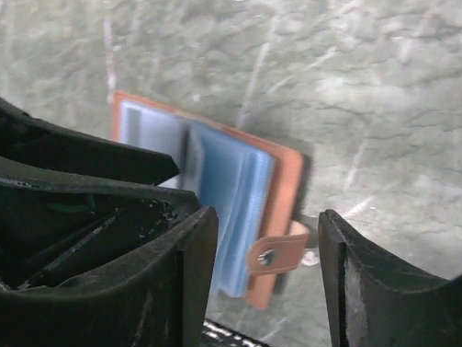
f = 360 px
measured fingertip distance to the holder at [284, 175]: 6 cm
